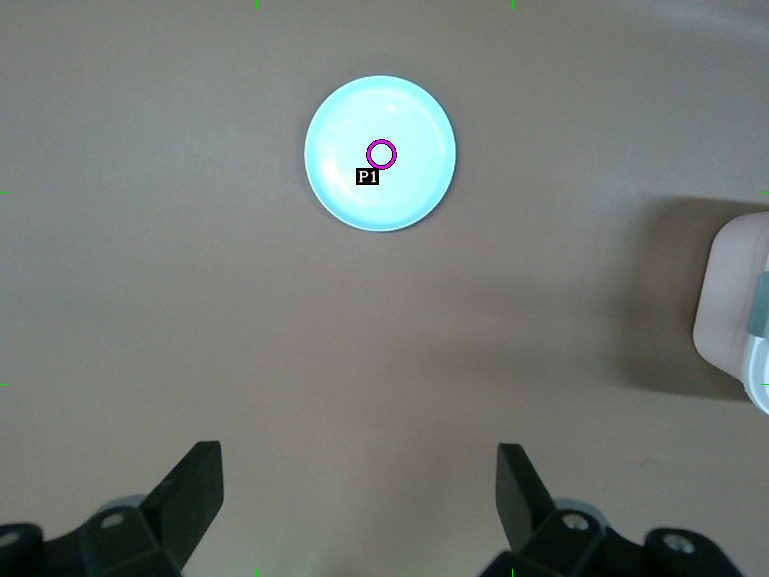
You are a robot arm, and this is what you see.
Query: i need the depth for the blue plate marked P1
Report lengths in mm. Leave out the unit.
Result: 586
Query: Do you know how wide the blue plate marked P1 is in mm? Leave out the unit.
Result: 187
